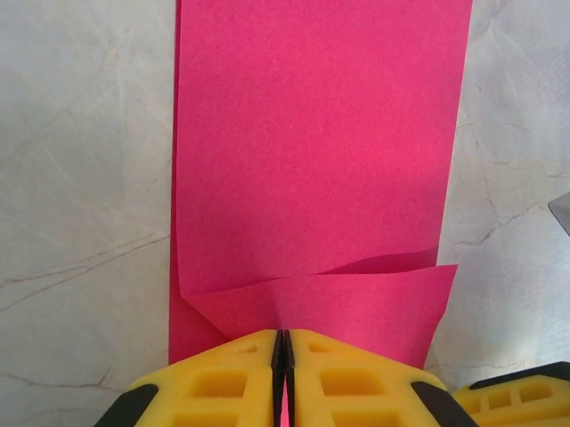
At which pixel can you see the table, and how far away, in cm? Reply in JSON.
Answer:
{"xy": [80, 177], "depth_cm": 6.5}

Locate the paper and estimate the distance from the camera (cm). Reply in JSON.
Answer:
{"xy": [320, 151], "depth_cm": 9.4}

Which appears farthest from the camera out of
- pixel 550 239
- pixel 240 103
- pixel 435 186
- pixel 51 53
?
pixel 550 239

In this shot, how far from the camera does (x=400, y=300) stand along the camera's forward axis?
0.12 metres

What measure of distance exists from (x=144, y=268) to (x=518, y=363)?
0.20 m

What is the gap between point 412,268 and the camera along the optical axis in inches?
4.81

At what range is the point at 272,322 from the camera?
9.4cm

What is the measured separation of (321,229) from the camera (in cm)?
9.8

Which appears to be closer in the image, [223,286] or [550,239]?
[223,286]

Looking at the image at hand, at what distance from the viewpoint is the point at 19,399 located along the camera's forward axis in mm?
64

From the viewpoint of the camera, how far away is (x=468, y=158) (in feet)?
0.44

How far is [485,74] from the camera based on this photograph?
0.13 metres

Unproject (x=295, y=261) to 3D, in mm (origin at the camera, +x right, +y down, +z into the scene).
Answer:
(4, 13, 95)

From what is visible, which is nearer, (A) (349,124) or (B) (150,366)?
(B) (150,366)

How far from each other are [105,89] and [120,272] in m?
0.04

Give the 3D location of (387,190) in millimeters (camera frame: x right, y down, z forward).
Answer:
(34, -8, 110)

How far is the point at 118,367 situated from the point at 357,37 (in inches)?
3.96

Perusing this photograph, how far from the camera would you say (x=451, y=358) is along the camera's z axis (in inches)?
5.70

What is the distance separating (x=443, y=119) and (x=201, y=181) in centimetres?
9.0
